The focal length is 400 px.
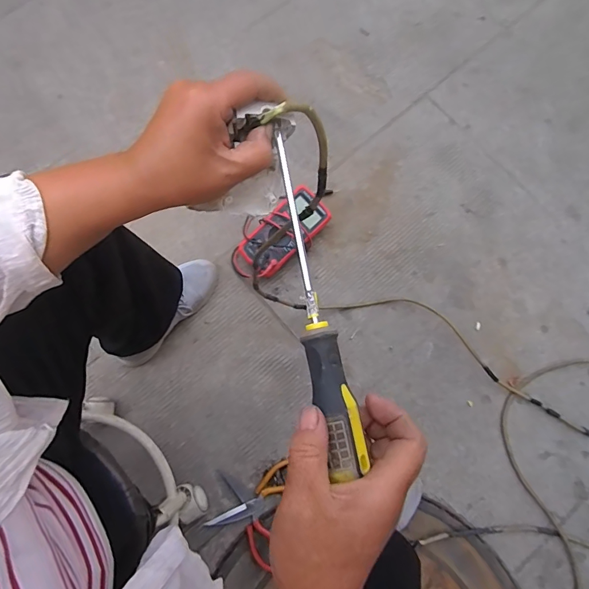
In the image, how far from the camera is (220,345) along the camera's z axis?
0.785 meters

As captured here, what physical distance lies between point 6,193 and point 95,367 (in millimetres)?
575

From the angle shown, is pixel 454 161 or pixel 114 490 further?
pixel 454 161

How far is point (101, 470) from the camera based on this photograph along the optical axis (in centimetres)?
50.9

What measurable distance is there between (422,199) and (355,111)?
0.881 ft

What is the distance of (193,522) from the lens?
0.707m

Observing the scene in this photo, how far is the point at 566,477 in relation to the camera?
0.744 metres

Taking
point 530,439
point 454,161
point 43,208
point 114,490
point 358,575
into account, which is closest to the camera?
point 358,575

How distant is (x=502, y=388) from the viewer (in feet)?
2.519

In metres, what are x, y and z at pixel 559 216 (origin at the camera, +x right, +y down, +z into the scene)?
(0.574, -0.169, 0.863)

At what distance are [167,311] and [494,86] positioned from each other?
905 millimetres

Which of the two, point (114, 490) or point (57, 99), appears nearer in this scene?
point (114, 490)

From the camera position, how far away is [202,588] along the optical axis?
411 mm

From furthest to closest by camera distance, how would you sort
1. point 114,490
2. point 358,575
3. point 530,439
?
1. point 530,439
2. point 114,490
3. point 358,575

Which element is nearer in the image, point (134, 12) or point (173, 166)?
point (173, 166)

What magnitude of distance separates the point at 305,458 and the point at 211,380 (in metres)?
0.563

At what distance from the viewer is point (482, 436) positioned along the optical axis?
0.757m

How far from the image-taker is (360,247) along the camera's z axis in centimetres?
83.7

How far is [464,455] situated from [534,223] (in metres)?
0.510

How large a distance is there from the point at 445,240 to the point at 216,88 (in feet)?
2.278

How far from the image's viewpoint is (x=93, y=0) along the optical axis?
0.961m

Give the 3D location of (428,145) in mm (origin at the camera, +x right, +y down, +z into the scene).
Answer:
(302, -337, 899)

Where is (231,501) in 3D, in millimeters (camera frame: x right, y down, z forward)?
(-115, 380, 732)
